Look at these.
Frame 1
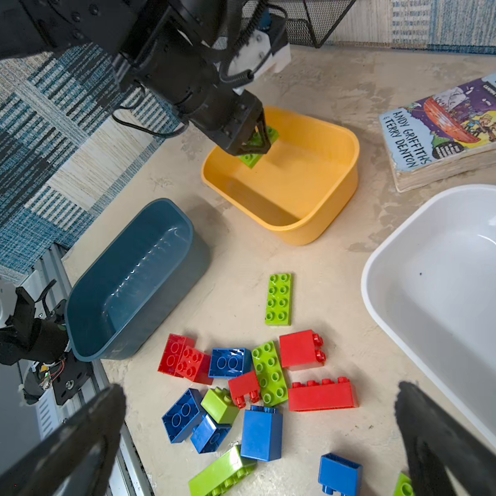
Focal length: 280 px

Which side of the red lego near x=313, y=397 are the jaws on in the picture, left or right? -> left
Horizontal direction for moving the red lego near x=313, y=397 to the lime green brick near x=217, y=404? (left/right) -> left
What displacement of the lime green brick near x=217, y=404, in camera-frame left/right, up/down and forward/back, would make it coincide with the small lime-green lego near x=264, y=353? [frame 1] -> 5.4 centimeters to the right, 4.6 centimeters up, 2.2 centimeters forward
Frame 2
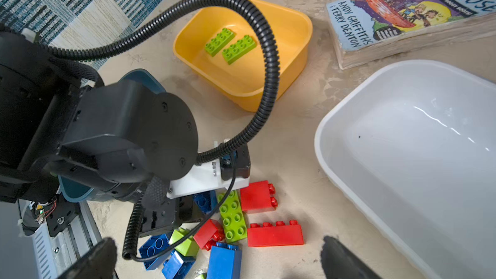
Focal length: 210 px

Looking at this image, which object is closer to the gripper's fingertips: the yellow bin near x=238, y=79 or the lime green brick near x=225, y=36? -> the yellow bin
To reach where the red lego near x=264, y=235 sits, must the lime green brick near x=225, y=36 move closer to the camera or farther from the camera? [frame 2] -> closer
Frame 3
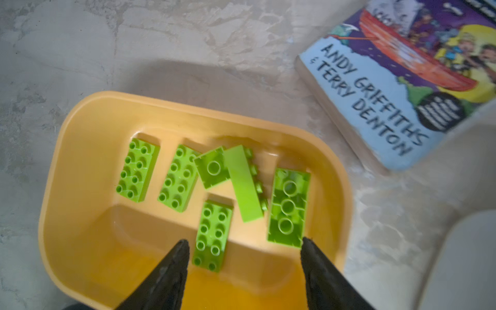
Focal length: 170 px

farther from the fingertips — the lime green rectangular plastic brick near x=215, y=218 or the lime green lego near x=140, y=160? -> the lime green lego
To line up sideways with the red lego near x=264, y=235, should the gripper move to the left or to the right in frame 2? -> right
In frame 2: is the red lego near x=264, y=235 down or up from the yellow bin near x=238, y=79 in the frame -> down
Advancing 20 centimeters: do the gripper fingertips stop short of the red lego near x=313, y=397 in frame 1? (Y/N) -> N
